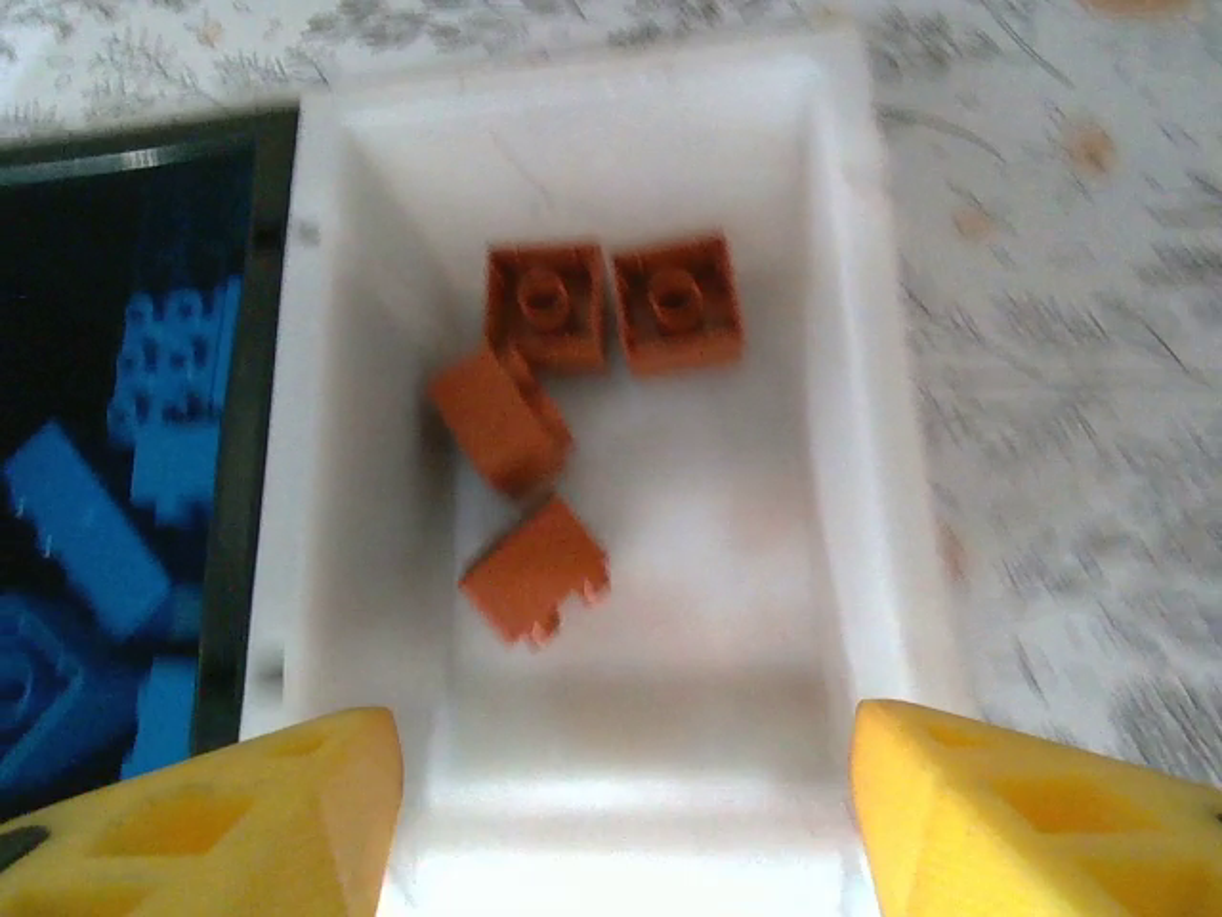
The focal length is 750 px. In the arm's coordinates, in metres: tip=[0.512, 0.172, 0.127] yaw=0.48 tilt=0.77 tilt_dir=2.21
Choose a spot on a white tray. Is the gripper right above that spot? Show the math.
White tray: at (879, 383)
Going straight down, the gripper lands at: (683, 721)
Gap right in the picture ≈ 0.043 m
Gap up in the picture ≈ 0.058 m
Picture right, in the arm's axes = (cos(yaw), sin(yaw)) = (cos(0.48), sin(0.48)) = (0.887, 0.462)
Picture up, in the arm's axes = (-sin(yaw), cos(yaw)) = (-0.462, 0.887)
Move = gap right × picture right + gap up × picture up = 0.043 × (0.887, 0.462) + 0.058 × (-0.462, 0.887) = (0.011, 0.071) m
Target = tip + move = (0.512, 0.172) + (0.011, 0.071) = (0.523, 0.243) m
Distance to move = √(0.011² + 0.071²) = 0.072 m
Lined up (within 0.02 m)? 0.072 ≥ 0.02, so no
